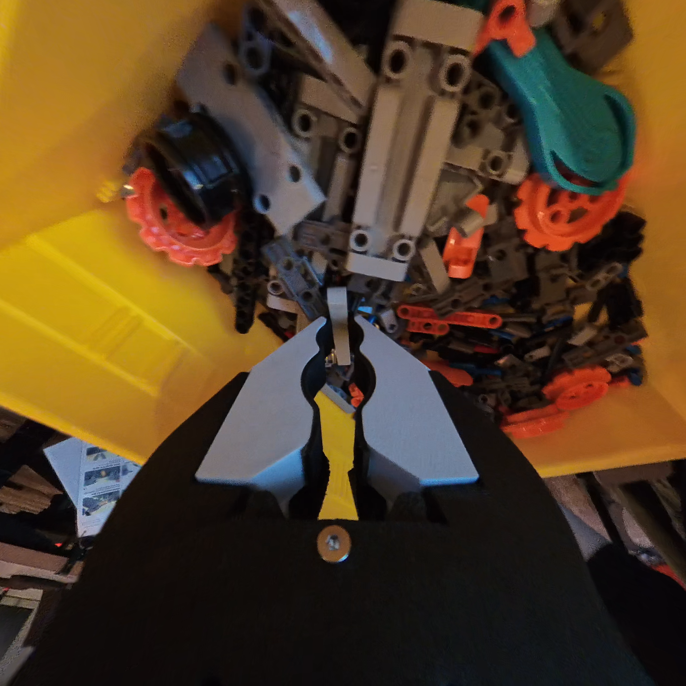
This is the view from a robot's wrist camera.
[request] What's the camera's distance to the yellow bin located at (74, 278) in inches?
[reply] 4.5 inches
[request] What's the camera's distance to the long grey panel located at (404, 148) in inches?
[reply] 3.7 inches
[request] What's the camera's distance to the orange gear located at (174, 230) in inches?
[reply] 4.4 inches
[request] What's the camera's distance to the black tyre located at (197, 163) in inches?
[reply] 3.4 inches
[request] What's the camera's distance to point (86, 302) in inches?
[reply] 4.5 inches
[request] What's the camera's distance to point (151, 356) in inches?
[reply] 5.0 inches
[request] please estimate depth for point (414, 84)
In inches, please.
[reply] 3.3 inches
